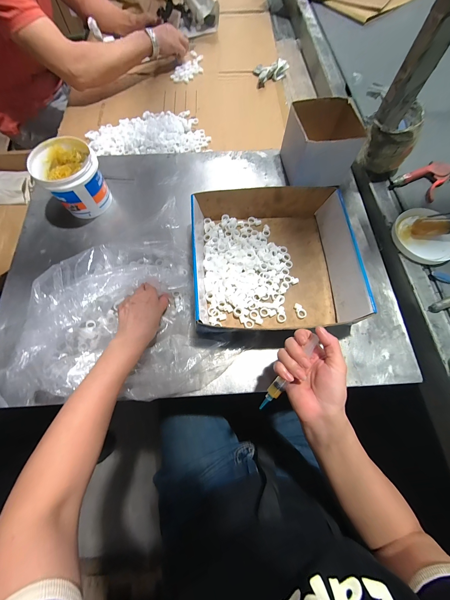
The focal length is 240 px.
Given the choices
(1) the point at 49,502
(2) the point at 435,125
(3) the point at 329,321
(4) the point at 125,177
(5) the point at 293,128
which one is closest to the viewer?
(1) the point at 49,502

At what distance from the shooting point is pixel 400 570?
0.871 ft

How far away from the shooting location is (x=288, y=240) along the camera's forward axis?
527 millimetres

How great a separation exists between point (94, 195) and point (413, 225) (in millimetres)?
682

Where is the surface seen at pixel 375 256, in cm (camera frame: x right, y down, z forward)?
(33.7, -9.8, 52.9)

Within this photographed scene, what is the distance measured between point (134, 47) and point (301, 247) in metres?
0.753

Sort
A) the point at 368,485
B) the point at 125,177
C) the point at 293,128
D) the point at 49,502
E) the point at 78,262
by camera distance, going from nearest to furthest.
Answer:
the point at 49,502 < the point at 368,485 < the point at 78,262 < the point at 293,128 < the point at 125,177

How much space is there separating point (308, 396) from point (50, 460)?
311 mm

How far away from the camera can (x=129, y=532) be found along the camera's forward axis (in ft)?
3.088

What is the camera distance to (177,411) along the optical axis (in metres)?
0.559

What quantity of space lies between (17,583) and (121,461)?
100.1 cm

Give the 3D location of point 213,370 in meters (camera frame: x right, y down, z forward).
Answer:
(-0.020, 0.126, 0.422)

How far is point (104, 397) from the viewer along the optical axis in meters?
0.321

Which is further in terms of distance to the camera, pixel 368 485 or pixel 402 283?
pixel 402 283

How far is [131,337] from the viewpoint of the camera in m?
0.376

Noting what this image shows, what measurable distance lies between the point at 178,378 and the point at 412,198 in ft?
2.157

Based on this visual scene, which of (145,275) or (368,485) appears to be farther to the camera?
(145,275)

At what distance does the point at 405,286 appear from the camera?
481mm

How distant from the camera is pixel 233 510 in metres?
0.360

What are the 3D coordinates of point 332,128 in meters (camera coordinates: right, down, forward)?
(0.258, -0.413, 0.569)

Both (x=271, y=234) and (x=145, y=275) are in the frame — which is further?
(x=271, y=234)

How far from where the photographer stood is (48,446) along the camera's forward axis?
0.906 feet

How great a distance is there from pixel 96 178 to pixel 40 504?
53.6 cm
